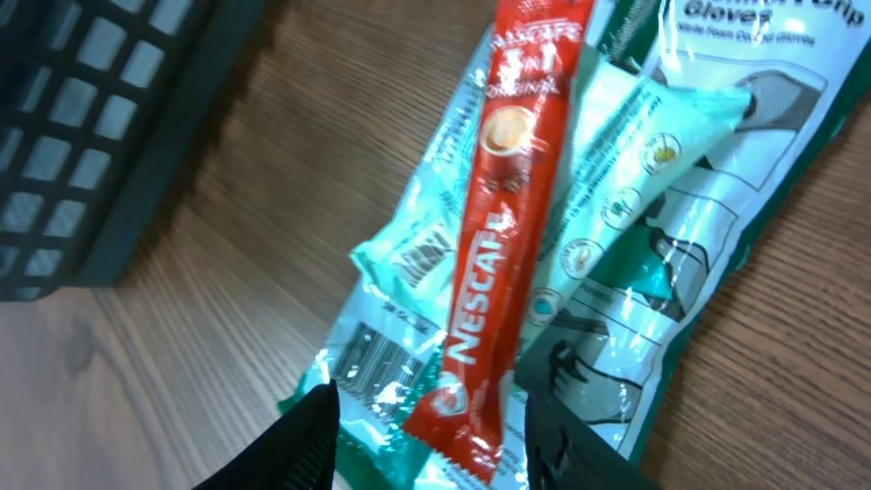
how far left or right do the fingers have to go to be in line with the red packet
In mm, please. Answer: 7 mm right
In this camera frame, is the red packet above or below where the gripper is pointing, i.e. should it move up or down? Answer: down
Determine the axial distance between the fingertips and the red packet. In mm, please. Answer: 27 mm
